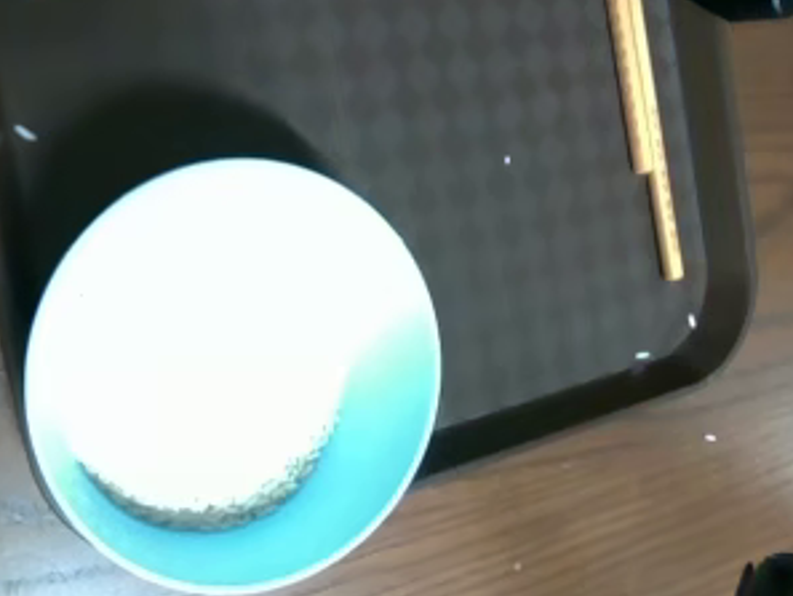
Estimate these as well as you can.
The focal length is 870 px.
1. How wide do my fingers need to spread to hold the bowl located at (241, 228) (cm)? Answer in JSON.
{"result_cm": 11.9}
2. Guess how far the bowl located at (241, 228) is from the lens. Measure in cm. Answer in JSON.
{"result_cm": 26.1}
